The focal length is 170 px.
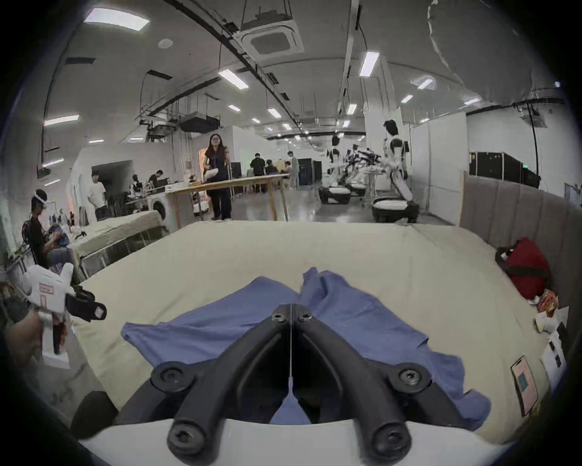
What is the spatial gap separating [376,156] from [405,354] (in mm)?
2263

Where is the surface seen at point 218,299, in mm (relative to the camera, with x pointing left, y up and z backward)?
(198, -181, -421)

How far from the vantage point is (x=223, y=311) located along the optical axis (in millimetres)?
367

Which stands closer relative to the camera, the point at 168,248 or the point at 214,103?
the point at 168,248

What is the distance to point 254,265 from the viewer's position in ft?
1.95

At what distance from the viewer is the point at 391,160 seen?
6.465 ft

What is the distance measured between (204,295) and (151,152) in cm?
805.6

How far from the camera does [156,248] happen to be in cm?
80.6

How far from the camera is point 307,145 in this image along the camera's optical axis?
24.118ft

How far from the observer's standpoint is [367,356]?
237 millimetres

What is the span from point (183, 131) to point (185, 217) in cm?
533.8

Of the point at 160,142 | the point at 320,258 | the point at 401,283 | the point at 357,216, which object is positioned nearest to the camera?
the point at 401,283

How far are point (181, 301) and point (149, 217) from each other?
1768 millimetres

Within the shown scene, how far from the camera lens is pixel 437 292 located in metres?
0.35

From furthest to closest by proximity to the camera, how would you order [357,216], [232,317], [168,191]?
[357,216] → [168,191] → [232,317]

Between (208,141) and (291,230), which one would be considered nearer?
(291,230)

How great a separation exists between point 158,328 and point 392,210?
8.206 ft

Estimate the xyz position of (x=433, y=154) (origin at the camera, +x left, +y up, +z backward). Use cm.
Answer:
(-248.7, 138.5, -212.0)

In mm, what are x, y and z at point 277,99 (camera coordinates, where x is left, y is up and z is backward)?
(476, 4783, -4959)

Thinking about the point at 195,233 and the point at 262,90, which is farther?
the point at 262,90

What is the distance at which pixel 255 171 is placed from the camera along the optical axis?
19.059 ft

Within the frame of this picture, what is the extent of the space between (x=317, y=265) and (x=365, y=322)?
0.28 meters

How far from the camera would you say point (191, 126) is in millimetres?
5081
